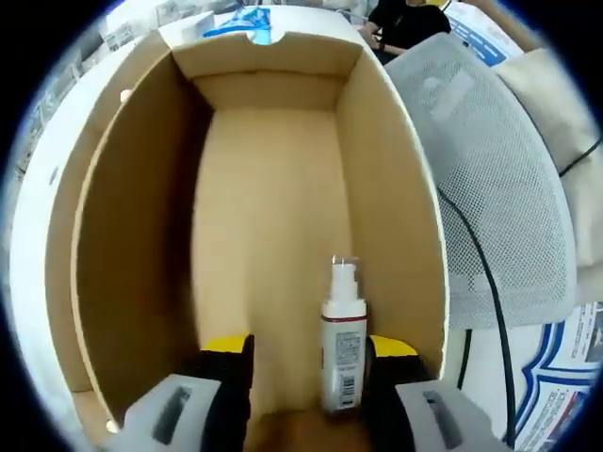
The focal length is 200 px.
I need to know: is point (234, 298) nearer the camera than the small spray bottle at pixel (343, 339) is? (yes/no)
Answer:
no
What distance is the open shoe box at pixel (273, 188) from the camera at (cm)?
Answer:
15 centimeters, roughly.
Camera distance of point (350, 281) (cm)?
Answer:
12 centimeters.
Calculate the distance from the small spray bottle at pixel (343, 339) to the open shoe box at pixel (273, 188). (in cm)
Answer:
12 centimeters
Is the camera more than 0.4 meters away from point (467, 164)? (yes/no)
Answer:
no
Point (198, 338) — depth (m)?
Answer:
0.12 meters or so.
